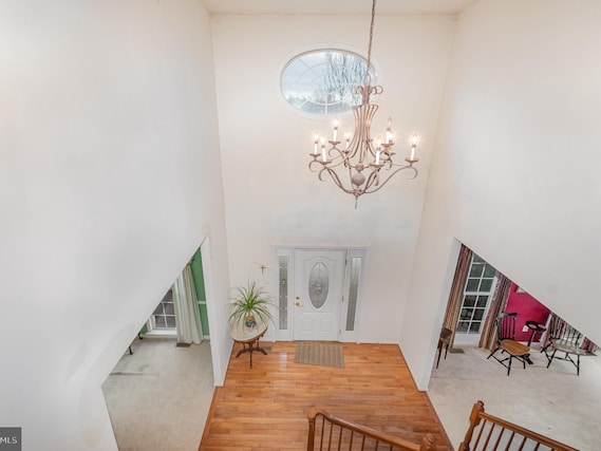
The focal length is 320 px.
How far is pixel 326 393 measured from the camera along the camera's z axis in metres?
4.54

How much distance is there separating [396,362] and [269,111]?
4277 millimetres

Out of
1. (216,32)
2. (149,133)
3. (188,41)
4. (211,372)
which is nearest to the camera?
(149,133)

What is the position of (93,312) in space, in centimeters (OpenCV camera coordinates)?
(-111, 46, 167)

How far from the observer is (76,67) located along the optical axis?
1493 mm

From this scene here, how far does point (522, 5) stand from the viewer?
271 cm

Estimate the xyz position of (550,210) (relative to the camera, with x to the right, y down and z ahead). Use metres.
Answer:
(1.79, -0.11, 2.39)

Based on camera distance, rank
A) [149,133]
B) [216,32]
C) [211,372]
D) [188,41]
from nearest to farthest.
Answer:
[149,133] → [188,41] → [216,32] → [211,372]

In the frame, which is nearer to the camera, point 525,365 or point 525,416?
point 525,416

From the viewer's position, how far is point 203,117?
3562 mm

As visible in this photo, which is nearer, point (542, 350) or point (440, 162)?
point (440, 162)

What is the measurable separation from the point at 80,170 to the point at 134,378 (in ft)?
14.0

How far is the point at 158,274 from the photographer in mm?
2459

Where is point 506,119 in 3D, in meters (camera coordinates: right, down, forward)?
(1.80, -0.93, 2.91)

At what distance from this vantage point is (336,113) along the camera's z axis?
14.4 feet

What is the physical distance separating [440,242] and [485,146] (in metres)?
1.37

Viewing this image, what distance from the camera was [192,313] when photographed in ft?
16.8

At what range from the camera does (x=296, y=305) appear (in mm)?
5412

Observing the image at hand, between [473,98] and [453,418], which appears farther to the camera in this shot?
[453,418]

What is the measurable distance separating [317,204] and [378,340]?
2.67m

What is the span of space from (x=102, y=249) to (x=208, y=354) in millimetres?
3956

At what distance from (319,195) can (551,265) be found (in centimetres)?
287

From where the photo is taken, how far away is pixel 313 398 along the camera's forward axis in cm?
444
